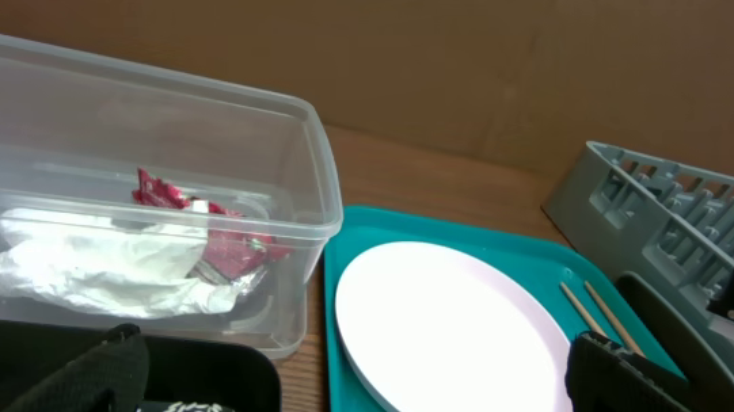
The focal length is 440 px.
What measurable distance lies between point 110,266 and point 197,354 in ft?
0.249

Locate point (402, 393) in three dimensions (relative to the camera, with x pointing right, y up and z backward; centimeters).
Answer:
(2.2, -11.8, -28.1)

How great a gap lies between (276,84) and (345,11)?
12.9cm

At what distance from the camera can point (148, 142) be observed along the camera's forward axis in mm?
364

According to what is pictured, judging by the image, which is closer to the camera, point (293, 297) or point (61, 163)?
point (293, 297)

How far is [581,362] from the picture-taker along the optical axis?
92 mm

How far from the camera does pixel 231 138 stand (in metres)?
0.374

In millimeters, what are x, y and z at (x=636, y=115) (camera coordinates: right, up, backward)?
(407, 136, -664)

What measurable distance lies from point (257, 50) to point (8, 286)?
1.305 feet

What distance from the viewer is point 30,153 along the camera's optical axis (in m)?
0.348

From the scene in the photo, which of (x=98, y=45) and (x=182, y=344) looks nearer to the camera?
(x=182, y=344)

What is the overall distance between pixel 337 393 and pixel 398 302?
10.3 cm

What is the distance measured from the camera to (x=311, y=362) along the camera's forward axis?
287 millimetres

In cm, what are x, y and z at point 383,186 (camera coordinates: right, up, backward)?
(1.9, 2.3, -51.5)

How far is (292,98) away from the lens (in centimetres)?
36.4

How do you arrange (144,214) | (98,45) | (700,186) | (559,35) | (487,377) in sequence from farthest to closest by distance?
(700,186) > (559,35) > (98,45) > (487,377) > (144,214)

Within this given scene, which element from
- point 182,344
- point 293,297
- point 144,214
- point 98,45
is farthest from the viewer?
point 98,45

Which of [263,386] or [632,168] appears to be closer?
[263,386]

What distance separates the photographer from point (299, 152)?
36.2cm

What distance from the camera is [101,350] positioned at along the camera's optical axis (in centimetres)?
7.9

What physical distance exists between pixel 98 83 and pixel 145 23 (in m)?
0.236

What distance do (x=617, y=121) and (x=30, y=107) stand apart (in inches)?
28.44

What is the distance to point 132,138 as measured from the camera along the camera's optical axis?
35.9 centimetres
